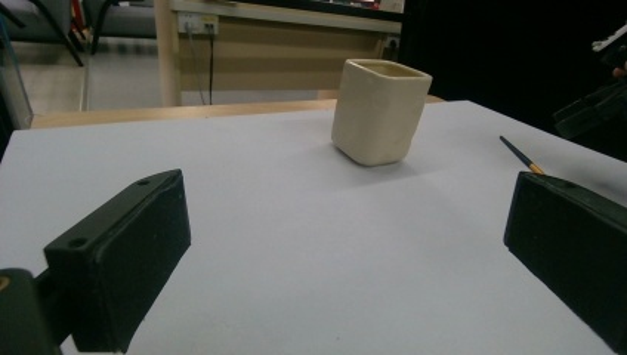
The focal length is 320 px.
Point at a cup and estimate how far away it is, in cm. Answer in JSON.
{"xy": [383, 88], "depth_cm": 33.0}
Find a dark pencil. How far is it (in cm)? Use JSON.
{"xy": [515, 151], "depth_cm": 49.7}
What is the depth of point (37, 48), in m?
2.917
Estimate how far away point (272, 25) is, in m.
1.590
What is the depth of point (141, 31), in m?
3.261
